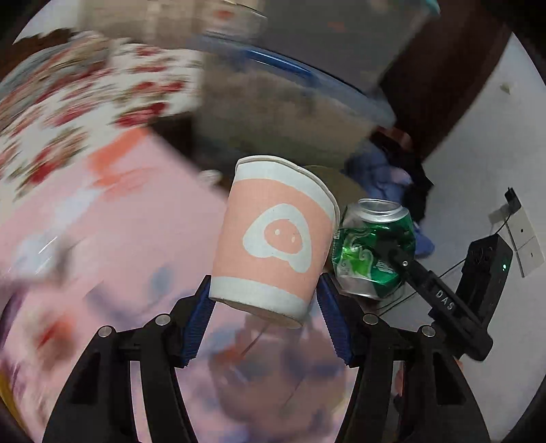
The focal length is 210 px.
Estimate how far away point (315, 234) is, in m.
0.10
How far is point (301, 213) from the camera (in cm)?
9.8
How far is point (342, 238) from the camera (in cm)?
21.6
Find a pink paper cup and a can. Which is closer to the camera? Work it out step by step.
Pink paper cup: at (281, 220), depth ≈ 9.4 cm
Can: at (361, 274), depth ≈ 19.7 cm
Comparison: 9.4 < 19.7
Closer to the camera: pink paper cup
